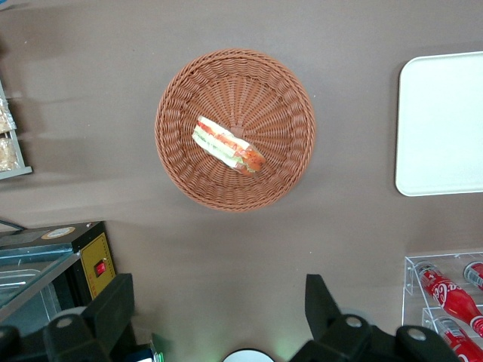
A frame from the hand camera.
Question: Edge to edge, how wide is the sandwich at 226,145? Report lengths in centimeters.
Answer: Something like 4.5 cm.

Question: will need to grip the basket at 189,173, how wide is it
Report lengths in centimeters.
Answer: Approximately 29.0 cm.

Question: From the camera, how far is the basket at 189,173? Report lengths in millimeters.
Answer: Somewhere near 581 mm.

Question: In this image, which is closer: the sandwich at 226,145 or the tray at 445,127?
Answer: The sandwich is closer.

